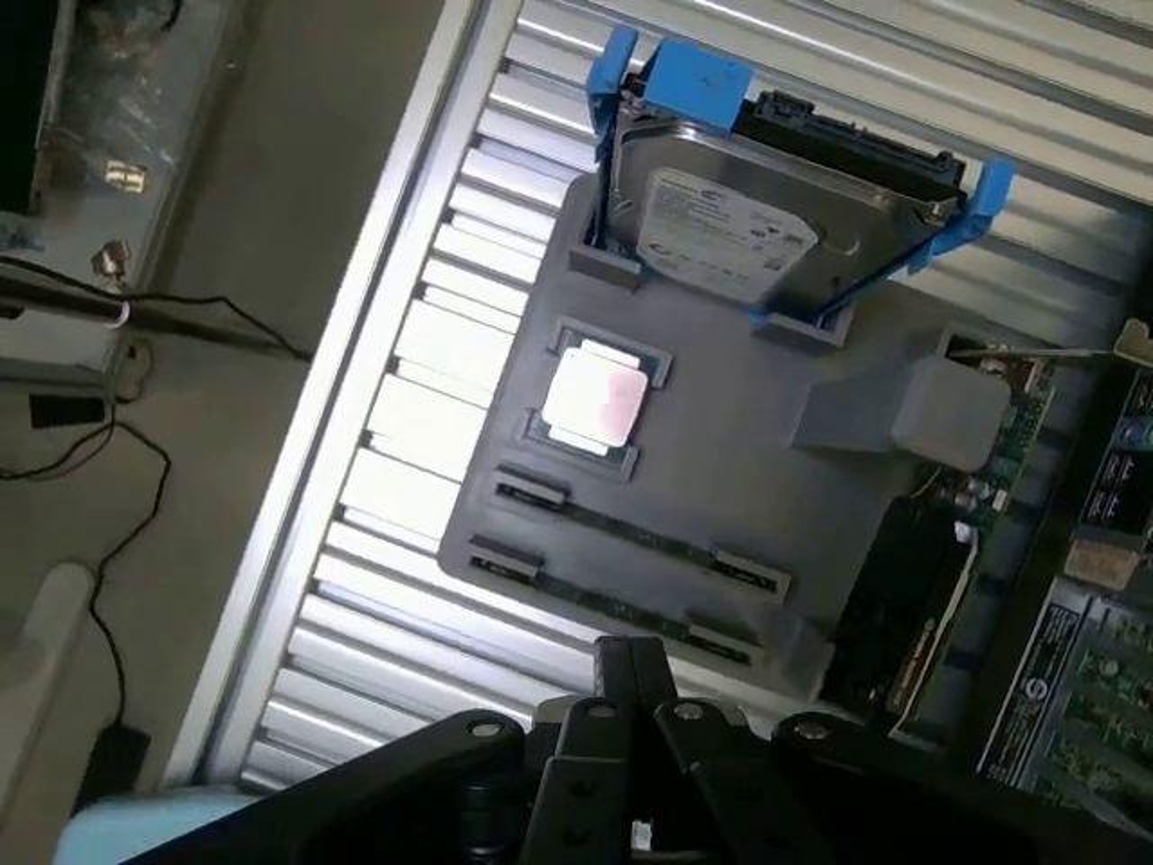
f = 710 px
Question: After spinning the image half a turn, is the blue bracket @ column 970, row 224 on the right-hand side?
1. no
2. yes
Answer: 1.

Question: Suppose the blue bracket gets towed away from the square silver processor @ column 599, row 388. Which side of the blue bracket is at the back, right or left?
1. left
2. right
Answer: 1.

